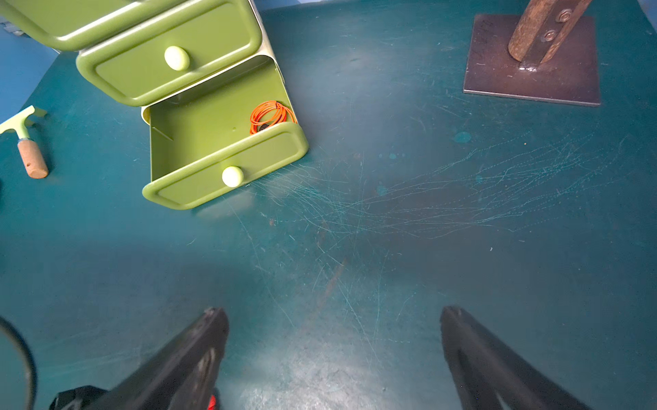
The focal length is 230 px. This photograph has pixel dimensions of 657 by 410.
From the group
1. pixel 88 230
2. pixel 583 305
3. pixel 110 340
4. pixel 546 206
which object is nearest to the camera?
pixel 583 305

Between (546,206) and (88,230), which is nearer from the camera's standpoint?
(546,206)

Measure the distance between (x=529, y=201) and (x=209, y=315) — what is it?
0.315 meters

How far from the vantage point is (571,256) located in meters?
0.226

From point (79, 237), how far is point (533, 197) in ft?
1.992

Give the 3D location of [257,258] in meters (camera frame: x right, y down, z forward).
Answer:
(-0.086, 0.072, 0.280)

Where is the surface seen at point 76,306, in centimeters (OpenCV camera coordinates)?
(-32.8, 13.6, 30.0)

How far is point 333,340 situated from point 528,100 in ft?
1.186

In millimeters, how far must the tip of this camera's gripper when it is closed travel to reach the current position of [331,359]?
166

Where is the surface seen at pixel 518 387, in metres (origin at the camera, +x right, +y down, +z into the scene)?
(0.050, 0.048, 0.061)

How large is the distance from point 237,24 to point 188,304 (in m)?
0.312

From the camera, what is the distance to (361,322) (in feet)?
0.772

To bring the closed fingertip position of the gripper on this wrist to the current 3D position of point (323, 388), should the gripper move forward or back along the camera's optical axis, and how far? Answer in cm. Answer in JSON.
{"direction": "forward", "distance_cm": 12.4}

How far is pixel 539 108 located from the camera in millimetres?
289

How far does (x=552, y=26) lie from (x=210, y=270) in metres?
0.469

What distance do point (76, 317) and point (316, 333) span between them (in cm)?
31.5

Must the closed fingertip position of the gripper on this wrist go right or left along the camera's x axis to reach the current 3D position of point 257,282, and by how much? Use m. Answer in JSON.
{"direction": "left", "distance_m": 0.082}

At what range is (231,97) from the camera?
38.7 centimetres

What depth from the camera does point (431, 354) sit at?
0.706 ft

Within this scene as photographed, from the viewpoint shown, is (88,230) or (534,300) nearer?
(534,300)

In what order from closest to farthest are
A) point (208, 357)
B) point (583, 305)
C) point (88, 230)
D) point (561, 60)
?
point (208, 357)
point (583, 305)
point (561, 60)
point (88, 230)

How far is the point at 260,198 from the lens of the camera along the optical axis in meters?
0.312

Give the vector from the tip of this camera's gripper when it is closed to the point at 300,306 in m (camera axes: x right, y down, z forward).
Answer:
(-0.030, 0.062, 0.156)

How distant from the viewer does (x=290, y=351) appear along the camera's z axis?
0.775ft

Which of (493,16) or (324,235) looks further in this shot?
(493,16)

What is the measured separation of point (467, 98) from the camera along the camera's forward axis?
0.312 meters

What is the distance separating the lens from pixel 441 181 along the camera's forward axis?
27.6 cm
